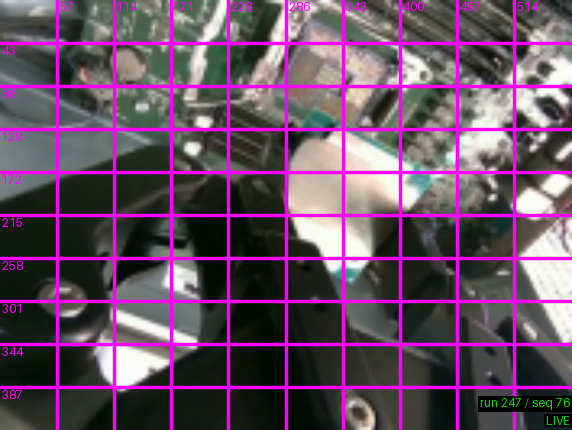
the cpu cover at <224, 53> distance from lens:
269 mm.
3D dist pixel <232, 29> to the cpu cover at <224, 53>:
15 mm.
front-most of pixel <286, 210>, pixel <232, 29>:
Pixel <286, 210>.
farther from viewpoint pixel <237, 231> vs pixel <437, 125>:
Pixel <437, 125>.
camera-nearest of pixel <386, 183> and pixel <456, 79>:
Pixel <386, 183>.
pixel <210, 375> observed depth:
68 mm.
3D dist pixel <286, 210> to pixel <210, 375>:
51 mm.
